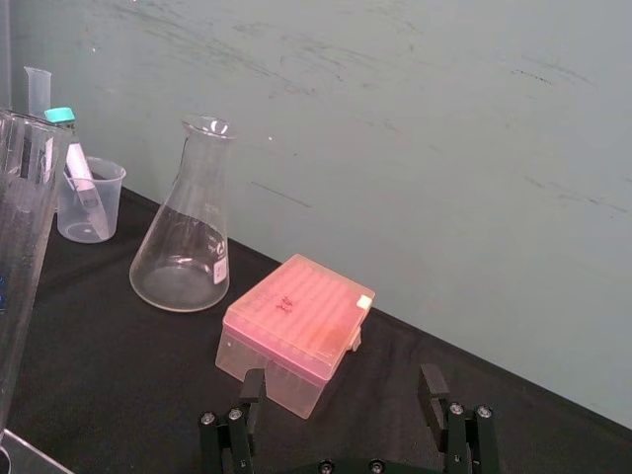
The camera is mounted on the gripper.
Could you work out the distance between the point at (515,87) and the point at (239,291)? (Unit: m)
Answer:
0.474 m
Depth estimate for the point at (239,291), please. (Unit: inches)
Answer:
15.0 in
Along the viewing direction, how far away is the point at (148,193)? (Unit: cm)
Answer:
82.7 cm
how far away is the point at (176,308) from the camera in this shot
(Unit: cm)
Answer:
32.6 cm
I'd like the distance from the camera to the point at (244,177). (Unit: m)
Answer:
0.737 m
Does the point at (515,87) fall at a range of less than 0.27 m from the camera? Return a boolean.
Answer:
false
